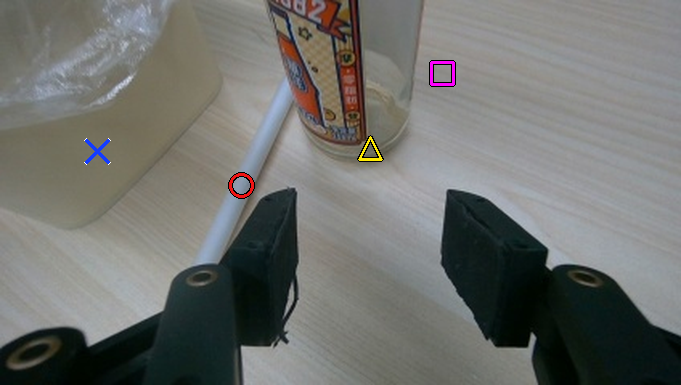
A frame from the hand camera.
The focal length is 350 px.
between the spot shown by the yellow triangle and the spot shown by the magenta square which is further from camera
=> The spot shown by the magenta square
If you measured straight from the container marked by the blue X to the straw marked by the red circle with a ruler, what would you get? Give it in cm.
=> Approx. 7.2 cm
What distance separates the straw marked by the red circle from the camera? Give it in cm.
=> Approx. 19.6 cm
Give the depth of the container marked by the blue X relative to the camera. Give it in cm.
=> Approx. 17.3 cm
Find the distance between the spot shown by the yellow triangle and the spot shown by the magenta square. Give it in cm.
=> Approx. 8.4 cm
